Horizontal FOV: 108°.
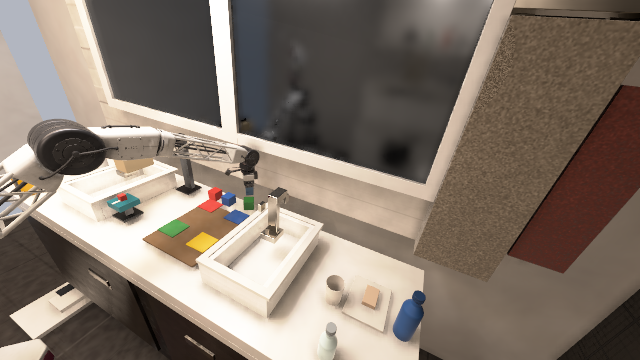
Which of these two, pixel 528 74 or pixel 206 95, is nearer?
pixel 528 74

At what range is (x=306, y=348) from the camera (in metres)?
0.727

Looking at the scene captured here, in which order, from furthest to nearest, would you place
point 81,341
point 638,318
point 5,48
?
point 5,48
point 81,341
point 638,318

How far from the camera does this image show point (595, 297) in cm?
101.4

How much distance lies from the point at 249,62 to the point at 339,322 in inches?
43.53

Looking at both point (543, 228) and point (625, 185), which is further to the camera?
point (543, 228)

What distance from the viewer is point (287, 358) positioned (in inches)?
27.48

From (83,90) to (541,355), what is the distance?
3771mm

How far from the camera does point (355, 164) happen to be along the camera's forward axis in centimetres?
101.1

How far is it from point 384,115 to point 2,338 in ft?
8.233

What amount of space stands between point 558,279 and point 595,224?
0.497m

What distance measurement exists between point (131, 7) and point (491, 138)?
1735mm

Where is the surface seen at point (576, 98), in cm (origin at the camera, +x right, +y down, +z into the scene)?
(68.9, -21.9, 62.4)

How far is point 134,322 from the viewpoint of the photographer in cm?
127.6

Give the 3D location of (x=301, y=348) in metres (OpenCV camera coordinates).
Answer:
(-0.058, 0.526, 0.725)

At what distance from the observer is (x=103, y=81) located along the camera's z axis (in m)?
1.504

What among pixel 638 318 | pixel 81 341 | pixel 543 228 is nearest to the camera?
pixel 543 228

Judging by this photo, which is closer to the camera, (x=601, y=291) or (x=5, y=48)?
(x=601, y=291)

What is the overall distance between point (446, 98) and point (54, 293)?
2655 mm

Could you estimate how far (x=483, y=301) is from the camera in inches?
49.08

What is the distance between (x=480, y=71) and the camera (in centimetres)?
70.0

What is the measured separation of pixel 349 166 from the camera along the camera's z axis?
3.316 feet

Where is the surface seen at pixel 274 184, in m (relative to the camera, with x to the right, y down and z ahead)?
(-0.266, 0.026, 1.360)
